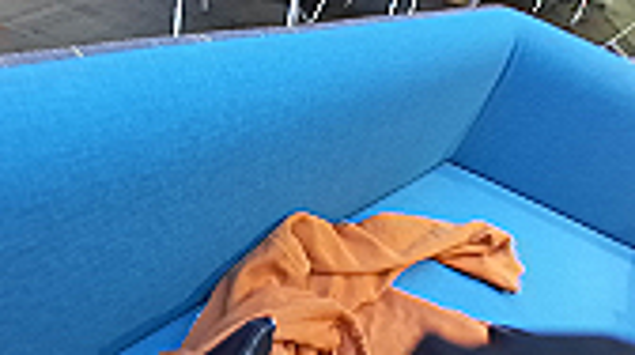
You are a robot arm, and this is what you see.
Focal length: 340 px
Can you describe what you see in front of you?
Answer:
I see a crumpled orange garment lying on a bright blue padded sofa, with thin metal legs on paving in the background and dark shapes at the bottom edge.
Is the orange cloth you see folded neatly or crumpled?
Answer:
The orange cloth is crumpled.
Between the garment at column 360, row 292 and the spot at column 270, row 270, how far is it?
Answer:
0.143 meters
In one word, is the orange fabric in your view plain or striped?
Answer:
Plain
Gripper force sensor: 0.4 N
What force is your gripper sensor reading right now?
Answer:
0.4 N
